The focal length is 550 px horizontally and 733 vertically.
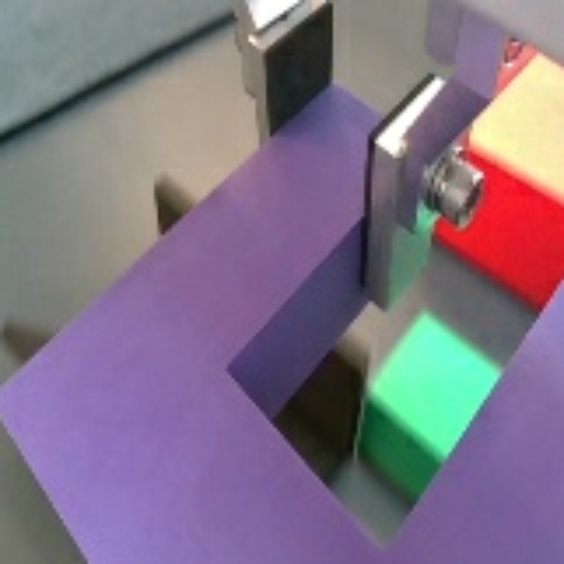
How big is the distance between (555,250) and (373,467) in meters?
0.127

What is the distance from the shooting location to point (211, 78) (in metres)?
0.413

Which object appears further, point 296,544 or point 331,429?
point 331,429

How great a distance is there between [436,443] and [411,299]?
9.5 centimetres

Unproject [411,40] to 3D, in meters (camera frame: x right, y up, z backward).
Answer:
(0.109, 0.152, -0.463)

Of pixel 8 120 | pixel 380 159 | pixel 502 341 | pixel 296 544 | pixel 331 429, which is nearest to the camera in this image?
pixel 296 544

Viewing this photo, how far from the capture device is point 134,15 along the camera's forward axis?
412 millimetres

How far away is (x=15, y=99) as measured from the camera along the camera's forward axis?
35.9 centimetres

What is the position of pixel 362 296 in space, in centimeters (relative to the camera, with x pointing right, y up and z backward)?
(2.2, -0.3, -14.9)

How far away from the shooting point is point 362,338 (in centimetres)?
27.5

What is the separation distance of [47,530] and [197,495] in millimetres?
142

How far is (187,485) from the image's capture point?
4.07 inches

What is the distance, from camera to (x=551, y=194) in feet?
0.851

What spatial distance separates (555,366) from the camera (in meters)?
0.110

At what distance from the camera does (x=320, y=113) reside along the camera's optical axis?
0.154 meters

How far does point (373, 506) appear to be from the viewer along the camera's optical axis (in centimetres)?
22.3

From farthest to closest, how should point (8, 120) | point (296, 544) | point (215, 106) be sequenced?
point (215, 106), point (8, 120), point (296, 544)

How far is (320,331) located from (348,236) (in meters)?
0.020

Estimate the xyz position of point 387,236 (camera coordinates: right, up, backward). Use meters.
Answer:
(0.025, 0.008, -0.131)

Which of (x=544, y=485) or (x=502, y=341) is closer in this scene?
(x=544, y=485)

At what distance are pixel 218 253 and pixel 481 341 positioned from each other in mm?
189

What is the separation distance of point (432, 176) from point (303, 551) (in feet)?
0.219

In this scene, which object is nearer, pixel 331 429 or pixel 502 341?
pixel 331 429
